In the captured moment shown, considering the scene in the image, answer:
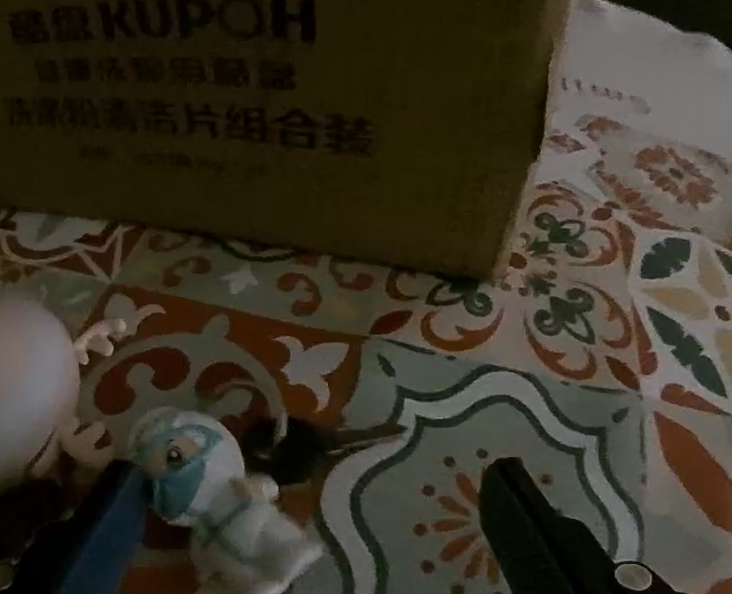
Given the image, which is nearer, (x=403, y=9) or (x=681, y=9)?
(x=403, y=9)

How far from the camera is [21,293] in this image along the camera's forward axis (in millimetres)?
172

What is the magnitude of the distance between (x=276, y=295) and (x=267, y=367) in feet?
0.093

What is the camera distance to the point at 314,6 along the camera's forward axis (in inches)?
4.73

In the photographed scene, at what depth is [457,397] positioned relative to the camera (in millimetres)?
154

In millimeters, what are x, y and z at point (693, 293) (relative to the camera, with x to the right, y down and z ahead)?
(131, -3, 190)

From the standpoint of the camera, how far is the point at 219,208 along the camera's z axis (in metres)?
0.180

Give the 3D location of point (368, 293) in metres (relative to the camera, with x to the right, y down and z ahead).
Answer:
(0.001, -0.001, 0.178)

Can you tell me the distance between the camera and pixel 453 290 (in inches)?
7.12

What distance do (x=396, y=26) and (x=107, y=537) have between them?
0.128 metres

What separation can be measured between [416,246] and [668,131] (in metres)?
0.215

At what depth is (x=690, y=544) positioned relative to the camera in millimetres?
123

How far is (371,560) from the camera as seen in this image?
12.0 centimetres

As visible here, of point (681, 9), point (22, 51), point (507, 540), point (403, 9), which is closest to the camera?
point (507, 540)

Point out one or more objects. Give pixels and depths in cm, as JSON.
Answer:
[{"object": "patterned tablecloth", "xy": [700, 334], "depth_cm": 17.5}, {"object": "cardboard box", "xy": [249, 69], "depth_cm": 13.7}, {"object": "small white figurine", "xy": [227, 511], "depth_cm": 10.7}]

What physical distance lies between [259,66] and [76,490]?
0.124 m

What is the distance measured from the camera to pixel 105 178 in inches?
7.04

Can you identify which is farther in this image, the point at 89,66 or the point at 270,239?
the point at 270,239
